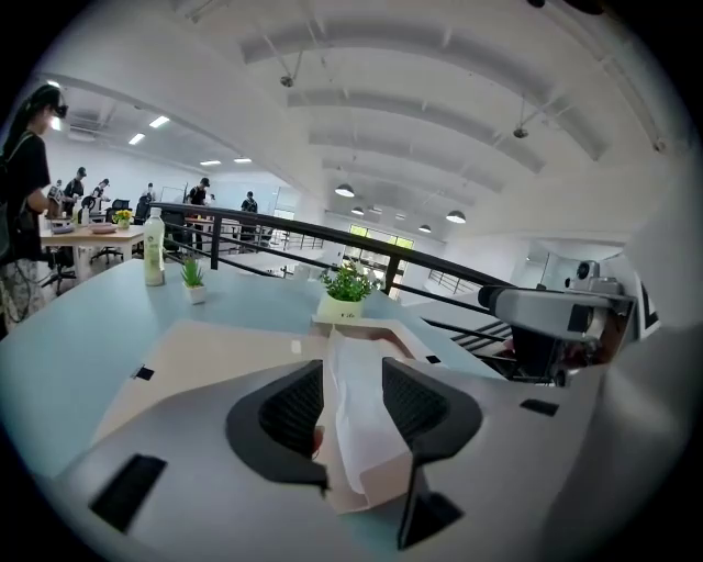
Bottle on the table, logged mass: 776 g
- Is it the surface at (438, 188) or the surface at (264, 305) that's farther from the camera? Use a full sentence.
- As for the surface at (438, 188) and the surface at (264, 305), the farther away is the surface at (438, 188).
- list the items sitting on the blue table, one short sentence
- There's a bottle, a small spiky plant in a white pot, a leafy plant in a pale pot, a beige sheet and an open box with white paper in it.
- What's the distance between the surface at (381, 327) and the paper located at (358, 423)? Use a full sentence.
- Going straight from the surface at (381, 327) to the paper located at (358, 423) covers 0.22 metres.
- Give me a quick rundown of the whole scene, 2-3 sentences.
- A wide fisheye view of a bright, open indoor workspace with a white arched ceiling and hanging lamps. A pale blue table sits in front of a dark metal railing, and several people in dark clothes and caps stand around other tables on the left. Black gripper jaws fill the near foreground.
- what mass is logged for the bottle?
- 776 g
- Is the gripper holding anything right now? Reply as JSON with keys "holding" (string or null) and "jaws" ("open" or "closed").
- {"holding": null, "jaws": "open"}
